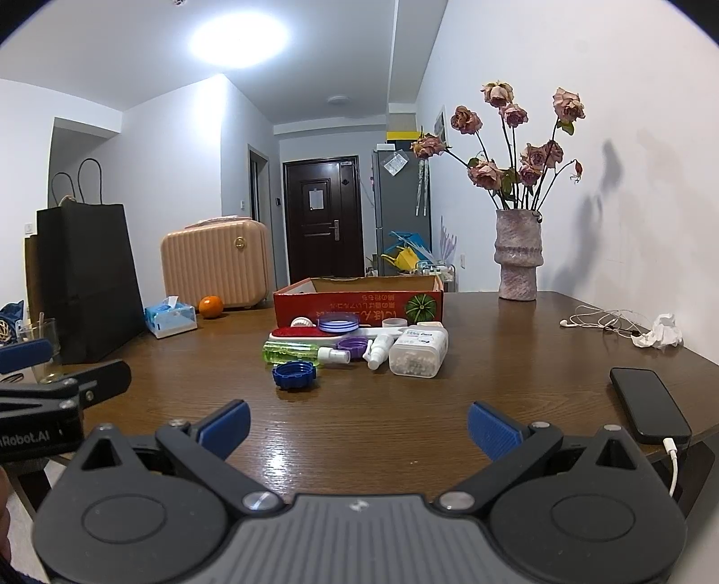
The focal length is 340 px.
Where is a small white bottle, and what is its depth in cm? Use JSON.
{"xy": [418, 353], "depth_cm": 41.1}
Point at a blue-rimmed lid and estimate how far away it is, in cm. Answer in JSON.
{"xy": [295, 373], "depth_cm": 41.2}
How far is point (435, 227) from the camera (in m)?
3.028
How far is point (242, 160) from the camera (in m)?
3.280
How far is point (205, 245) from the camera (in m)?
0.814
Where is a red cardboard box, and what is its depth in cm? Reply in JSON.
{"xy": [413, 298], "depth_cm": 59.5}
